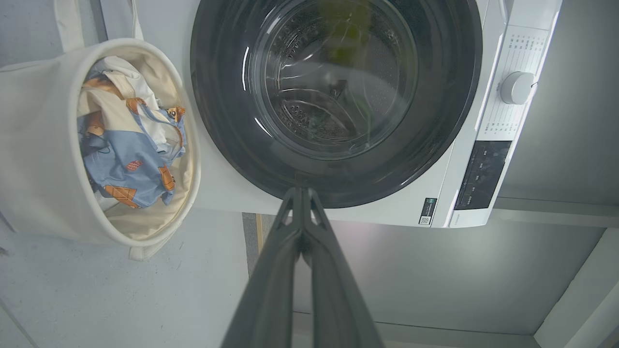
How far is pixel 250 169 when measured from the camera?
0.481 meters

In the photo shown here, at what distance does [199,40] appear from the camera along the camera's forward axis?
39.8 centimetres

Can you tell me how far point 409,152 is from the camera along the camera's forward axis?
1.408 feet

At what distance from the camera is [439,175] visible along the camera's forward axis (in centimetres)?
47.4

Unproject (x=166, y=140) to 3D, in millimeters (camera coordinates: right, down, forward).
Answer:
(-251, -46, 417)

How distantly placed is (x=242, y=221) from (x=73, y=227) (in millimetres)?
1133

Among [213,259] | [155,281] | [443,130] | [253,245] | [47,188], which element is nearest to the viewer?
[47,188]

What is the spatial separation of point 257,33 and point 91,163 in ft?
1.099

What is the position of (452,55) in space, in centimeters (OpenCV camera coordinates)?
(23.7, -18.2, 37.5)

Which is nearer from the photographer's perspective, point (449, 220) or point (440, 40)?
point (440, 40)

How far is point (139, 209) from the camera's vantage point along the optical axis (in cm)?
41.1

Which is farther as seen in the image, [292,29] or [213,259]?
[213,259]

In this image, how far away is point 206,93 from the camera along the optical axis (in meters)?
0.432

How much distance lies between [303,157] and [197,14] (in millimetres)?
309

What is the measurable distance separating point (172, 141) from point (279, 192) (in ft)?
0.727

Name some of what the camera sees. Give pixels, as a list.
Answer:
- glass [333, 87]

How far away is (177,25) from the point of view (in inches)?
16.90

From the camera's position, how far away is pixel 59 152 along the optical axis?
0.252 m
